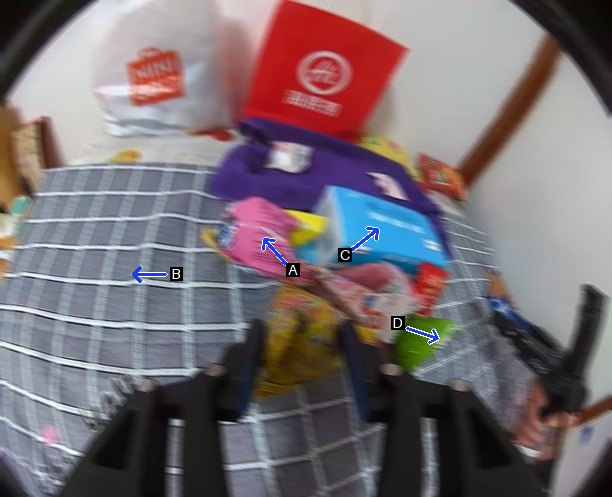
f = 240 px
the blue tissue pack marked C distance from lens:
22.8cm
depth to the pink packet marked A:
17.6cm
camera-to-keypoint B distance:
17.1cm
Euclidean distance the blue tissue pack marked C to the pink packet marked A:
11.8cm
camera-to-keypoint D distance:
17.2cm
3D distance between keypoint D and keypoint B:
27.3cm
